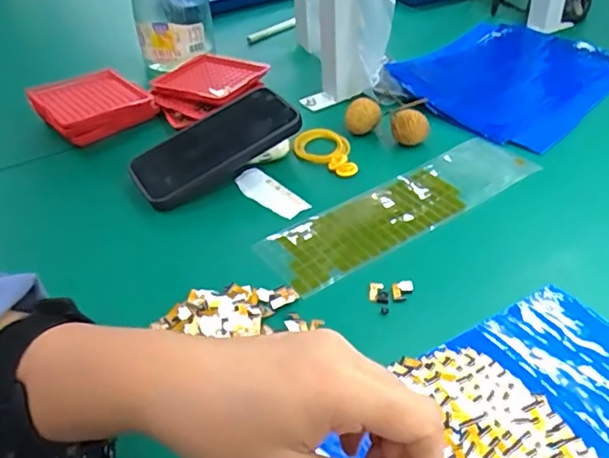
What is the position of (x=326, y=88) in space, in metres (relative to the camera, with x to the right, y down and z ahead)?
(0.025, -0.156, 0.638)

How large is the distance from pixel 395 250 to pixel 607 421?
7.24 inches

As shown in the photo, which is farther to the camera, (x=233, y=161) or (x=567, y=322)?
(x=233, y=161)

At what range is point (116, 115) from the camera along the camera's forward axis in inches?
23.09

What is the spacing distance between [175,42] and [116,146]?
18.0 cm

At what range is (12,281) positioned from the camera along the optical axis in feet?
0.90

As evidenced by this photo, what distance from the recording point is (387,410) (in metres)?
0.20

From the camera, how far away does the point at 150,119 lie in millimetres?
616

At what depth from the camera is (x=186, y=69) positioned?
0.67m

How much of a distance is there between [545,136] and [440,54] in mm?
203

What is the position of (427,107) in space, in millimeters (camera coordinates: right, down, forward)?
(131, -129, 613)

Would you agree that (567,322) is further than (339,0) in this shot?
No

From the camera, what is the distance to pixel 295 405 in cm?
20.0

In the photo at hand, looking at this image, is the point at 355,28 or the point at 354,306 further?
the point at 355,28

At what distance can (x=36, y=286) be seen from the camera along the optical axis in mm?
287

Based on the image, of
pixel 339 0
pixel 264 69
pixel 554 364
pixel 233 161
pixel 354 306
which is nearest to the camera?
pixel 554 364

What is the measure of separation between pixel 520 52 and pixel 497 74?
6.7 centimetres

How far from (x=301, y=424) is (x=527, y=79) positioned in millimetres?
633

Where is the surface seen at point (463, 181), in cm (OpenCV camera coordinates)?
(14.7, -4.4, 52.9)

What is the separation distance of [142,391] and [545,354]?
266 mm

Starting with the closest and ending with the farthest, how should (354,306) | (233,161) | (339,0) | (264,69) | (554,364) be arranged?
1. (554,364)
2. (354,306)
3. (233,161)
4. (339,0)
5. (264,69)

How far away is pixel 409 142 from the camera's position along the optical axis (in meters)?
0.57

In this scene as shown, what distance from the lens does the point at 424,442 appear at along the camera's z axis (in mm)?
210
